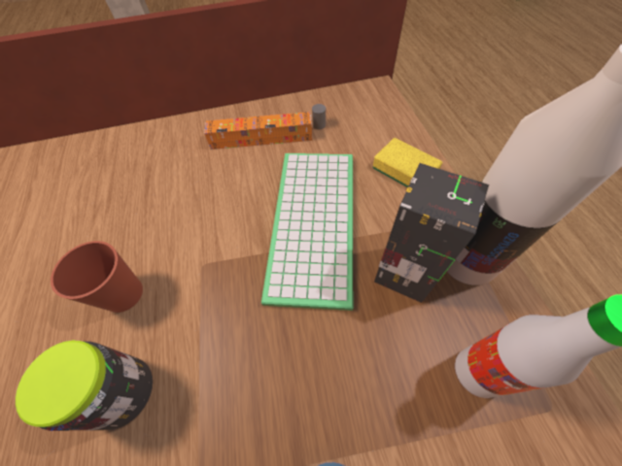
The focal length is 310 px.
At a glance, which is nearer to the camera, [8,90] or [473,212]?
[473,212]

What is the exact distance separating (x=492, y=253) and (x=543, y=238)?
115.1 centimetres

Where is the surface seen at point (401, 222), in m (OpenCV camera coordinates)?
(0.095, -0.011, 0.323)

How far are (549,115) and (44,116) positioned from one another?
83.8 cm

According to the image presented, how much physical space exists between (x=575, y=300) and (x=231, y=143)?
1304 mm

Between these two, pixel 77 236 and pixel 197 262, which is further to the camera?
pixel 77 236

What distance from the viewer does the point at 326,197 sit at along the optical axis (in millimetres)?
536

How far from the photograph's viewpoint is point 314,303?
0.436m

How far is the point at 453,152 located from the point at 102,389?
163.7cm

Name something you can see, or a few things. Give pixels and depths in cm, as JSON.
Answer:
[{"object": "keyboard", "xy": [312, 235], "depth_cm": 49.6}, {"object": "cup", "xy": [92, 273], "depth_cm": 44.3}, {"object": "cylinder", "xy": [319, 116], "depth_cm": 62.4}, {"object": "box", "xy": [259, 130], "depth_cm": 60.1}]

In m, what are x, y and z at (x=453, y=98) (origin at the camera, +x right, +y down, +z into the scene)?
(0.814, -0.770, 1.773)

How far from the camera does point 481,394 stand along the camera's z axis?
1.207 ft

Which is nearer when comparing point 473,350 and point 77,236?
point 473,350

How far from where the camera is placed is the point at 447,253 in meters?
0.327

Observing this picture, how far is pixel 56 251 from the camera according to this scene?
0.515 metres

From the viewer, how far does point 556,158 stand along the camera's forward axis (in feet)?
0.859

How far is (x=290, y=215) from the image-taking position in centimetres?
51.9

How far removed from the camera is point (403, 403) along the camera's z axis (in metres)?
0.379
